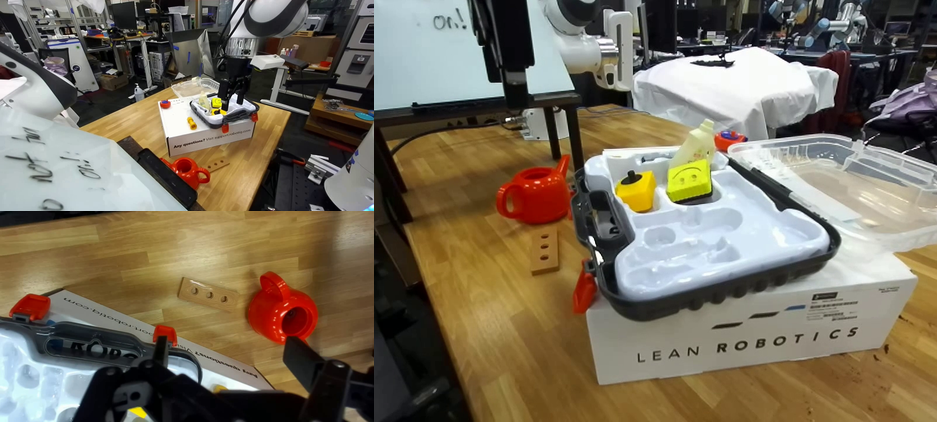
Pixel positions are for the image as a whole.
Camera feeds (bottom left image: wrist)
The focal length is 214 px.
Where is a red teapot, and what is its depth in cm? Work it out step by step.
Position in the image: (274, 313)
Edge pixels: (264, 336), (296, 290)
Apparent span = √((296 − 264)² + (336 − 290)²) = 56 px
True span ≈ 9.9 cm
Depth = focal length × true span ÷ apparent span = 214 × 9.9 ÷ 56 = 37.8 cm
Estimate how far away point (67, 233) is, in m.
0.35
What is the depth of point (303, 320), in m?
0.38
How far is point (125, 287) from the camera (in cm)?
38.8
